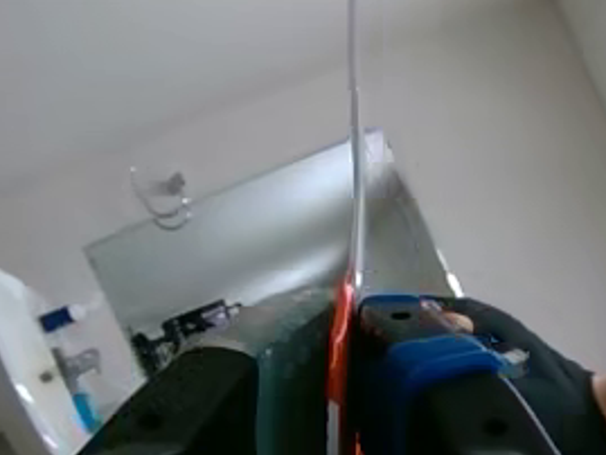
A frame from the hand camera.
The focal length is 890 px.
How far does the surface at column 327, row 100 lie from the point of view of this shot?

I'd say 261.6 cm.

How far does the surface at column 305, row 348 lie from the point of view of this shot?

I'd say 11.4 cm.

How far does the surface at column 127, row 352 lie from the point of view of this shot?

I'd say 247.6 cm.

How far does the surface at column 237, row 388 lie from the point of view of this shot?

I'd say 9.6 cm.

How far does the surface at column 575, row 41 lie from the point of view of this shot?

I'd say 267.3 cm.

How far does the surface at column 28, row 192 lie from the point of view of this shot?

I'd say 254.5 cm.

